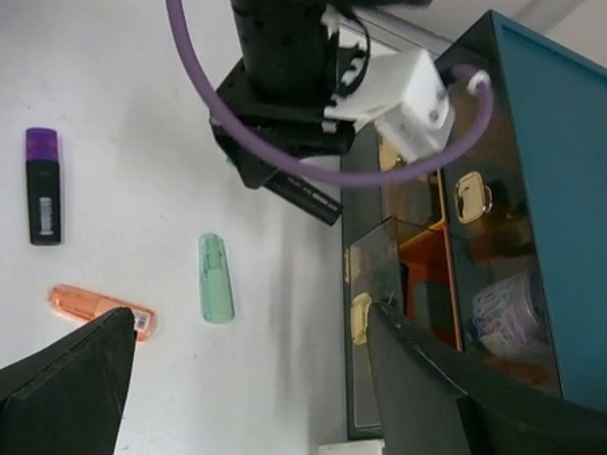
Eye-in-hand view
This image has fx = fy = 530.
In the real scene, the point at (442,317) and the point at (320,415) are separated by 14 centimeters, point to point.
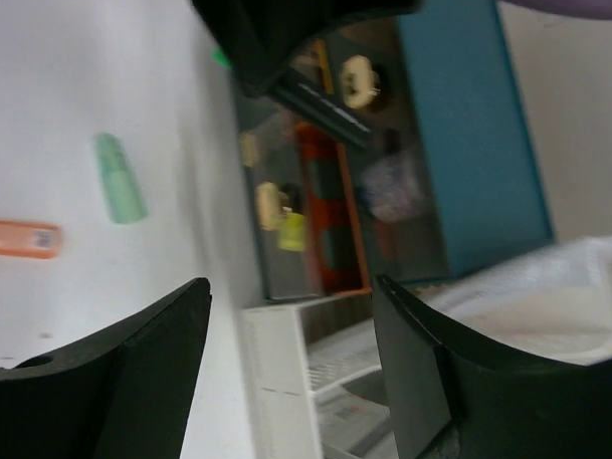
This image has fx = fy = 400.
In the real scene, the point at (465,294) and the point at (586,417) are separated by 23 centimeters, point to point.
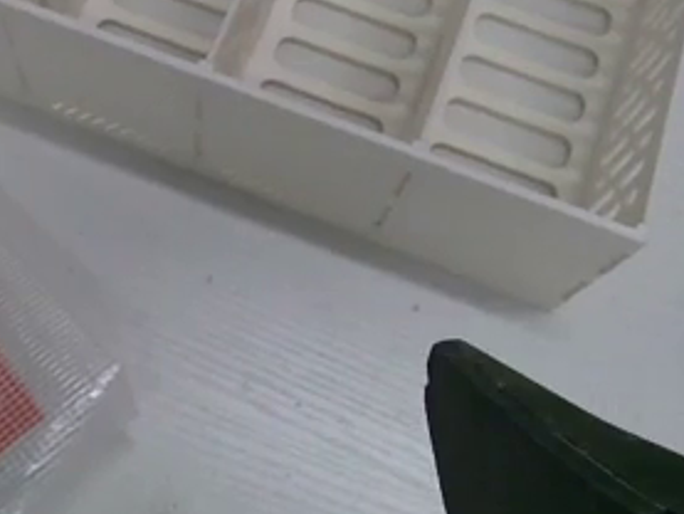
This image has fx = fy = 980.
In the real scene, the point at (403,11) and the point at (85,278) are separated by 19 centimeters, point to point.
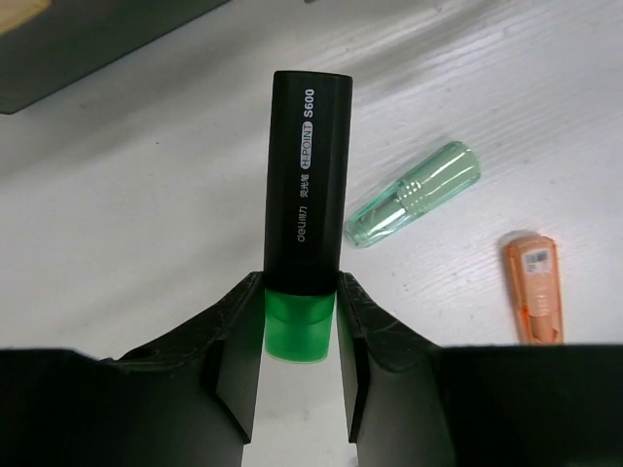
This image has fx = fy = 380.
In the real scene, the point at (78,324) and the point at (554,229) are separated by 31 centimeters, point to point.
